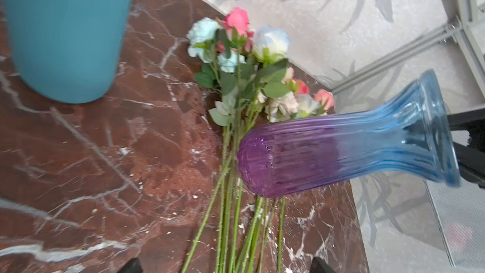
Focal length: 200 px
To stop the pale blue rose at (227,63) from being pushed sideways into the blue vase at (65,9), which side of the pale blue rose at (227,63) should a stopper go on, right or left, as the camera sees it?
A: left
B: right
A: left
From the camera's point of view, which way should the gripper move to get away from the blue vase, right or left?
A: right
B: left
A: right
